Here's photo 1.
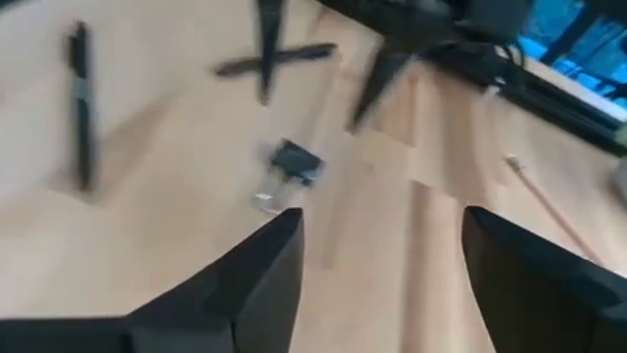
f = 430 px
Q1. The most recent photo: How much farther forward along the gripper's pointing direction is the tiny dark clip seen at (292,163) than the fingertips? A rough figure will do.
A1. Approx. 18 cm.

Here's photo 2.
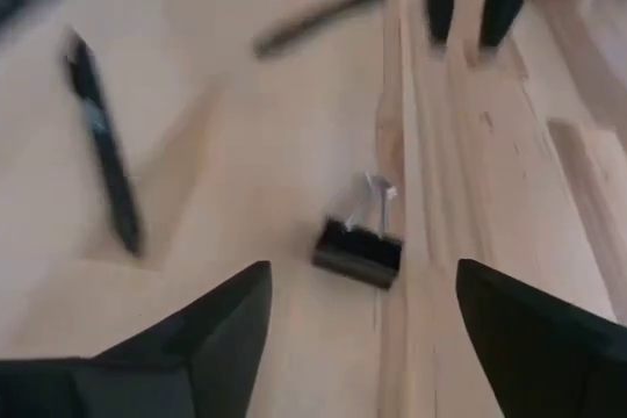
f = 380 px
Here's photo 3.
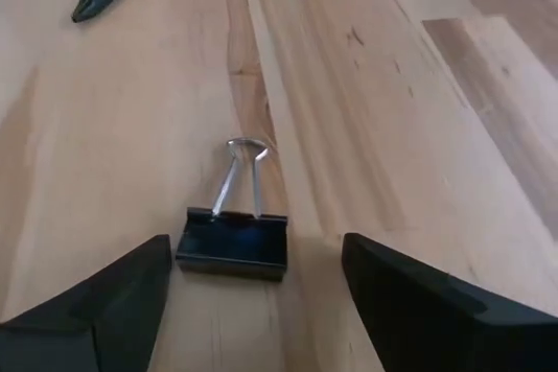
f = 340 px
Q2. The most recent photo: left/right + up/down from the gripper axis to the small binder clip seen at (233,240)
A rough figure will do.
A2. Left 1 cm; up 1 cm.

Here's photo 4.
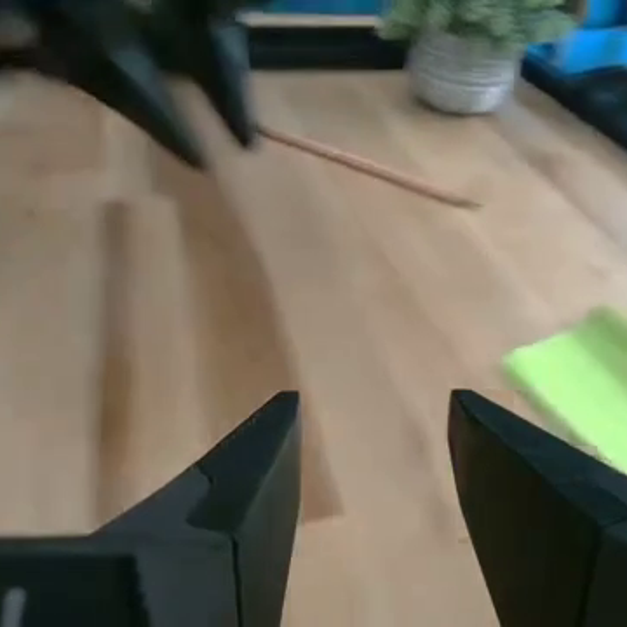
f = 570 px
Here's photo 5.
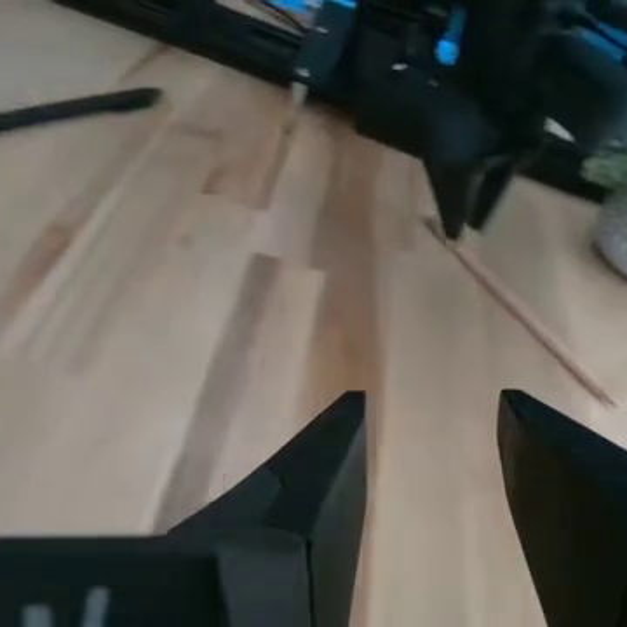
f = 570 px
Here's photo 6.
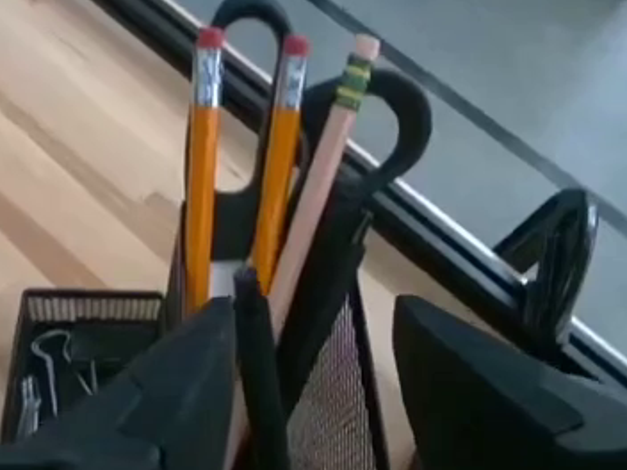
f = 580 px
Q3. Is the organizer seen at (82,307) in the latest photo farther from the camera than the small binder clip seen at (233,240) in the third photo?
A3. Yep.

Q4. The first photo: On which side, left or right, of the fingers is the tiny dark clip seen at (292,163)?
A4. Left.

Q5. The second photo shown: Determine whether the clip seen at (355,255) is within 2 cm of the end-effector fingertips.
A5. Nope.

